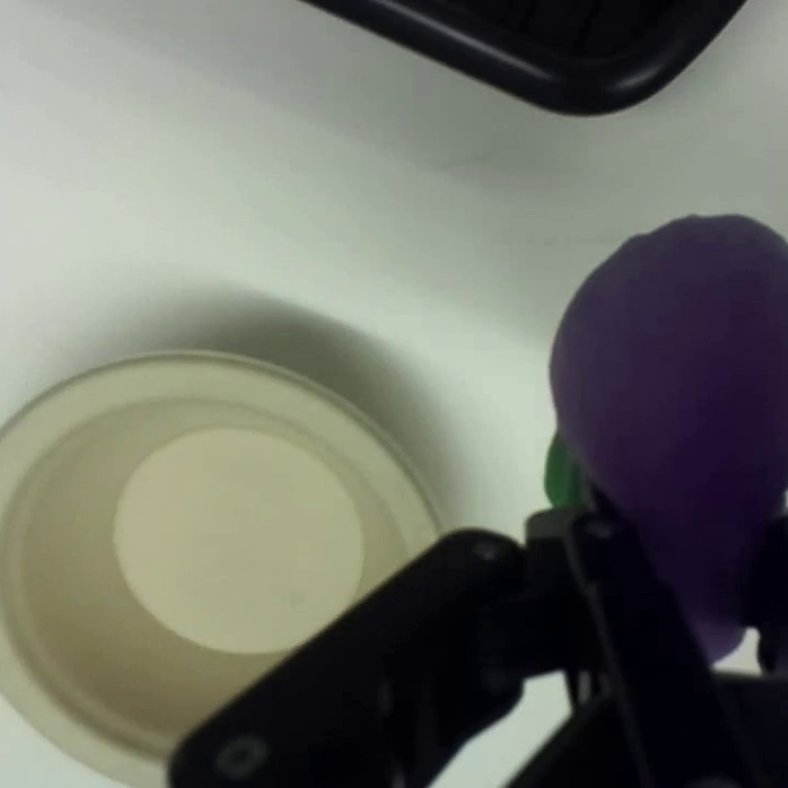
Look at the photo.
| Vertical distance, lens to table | 26 centimeters |
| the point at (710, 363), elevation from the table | 14 centimeters |
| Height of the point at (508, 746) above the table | 0 centimeters |
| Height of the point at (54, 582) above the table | 2 centimeters |
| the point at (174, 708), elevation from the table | 3 centimeters |
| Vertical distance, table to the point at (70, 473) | 2 centimeters |
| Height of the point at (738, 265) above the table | 13 centimeters |
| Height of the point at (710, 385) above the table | 14 centimeters |
